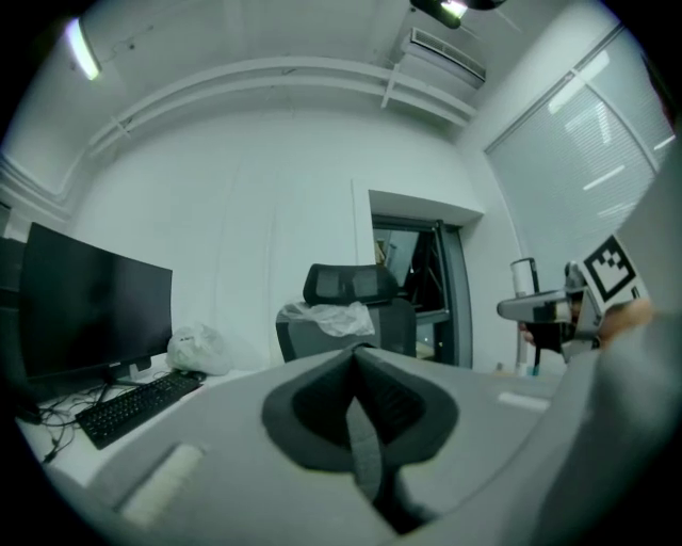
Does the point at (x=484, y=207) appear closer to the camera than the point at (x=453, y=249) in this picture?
Yes
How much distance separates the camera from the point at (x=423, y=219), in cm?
About 127.0 cm
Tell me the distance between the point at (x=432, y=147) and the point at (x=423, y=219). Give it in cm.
About 74.5 cm
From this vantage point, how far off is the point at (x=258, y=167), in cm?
About 86.6 cm
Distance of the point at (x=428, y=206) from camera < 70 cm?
No
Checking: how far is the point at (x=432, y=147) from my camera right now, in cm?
About 119.5 cm
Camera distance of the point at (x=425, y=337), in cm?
About 146.9 cm
